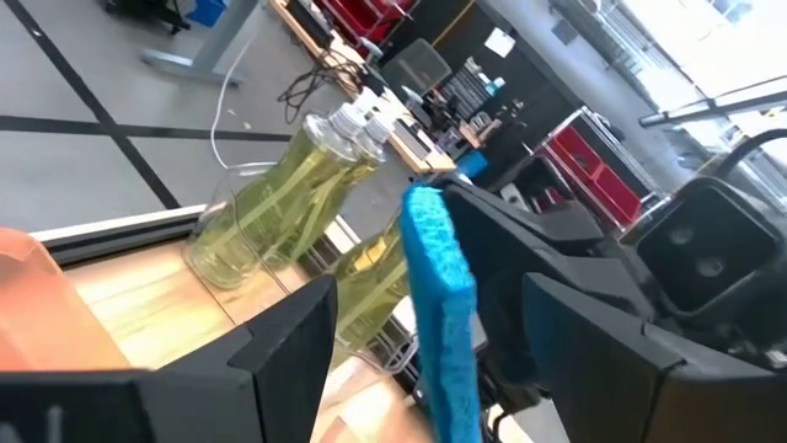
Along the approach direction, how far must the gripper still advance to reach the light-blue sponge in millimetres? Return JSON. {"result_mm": 19}
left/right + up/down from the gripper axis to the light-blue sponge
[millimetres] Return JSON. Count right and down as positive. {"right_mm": -2, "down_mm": -13}
